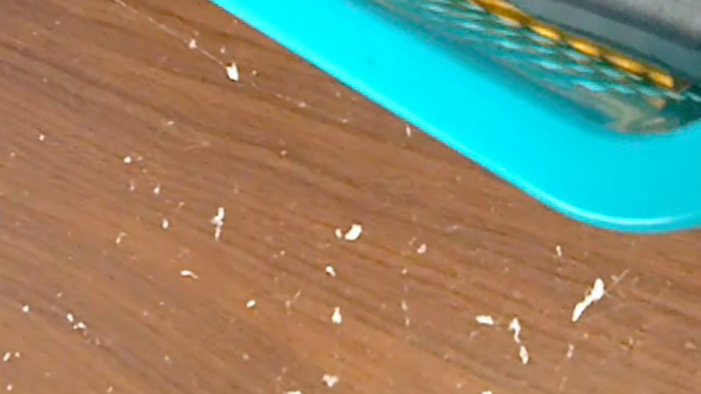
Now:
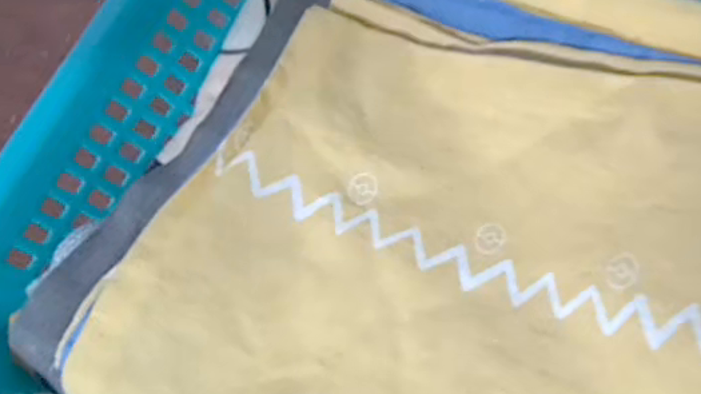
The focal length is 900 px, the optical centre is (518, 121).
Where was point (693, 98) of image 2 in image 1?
out of view
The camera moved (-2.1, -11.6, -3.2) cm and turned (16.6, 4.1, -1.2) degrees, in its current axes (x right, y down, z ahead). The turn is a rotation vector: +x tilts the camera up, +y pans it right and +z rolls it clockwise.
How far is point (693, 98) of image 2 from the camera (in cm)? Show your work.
Match in image 1: out of view, so can't triangulate
Depth by eye: about 28.6 cm
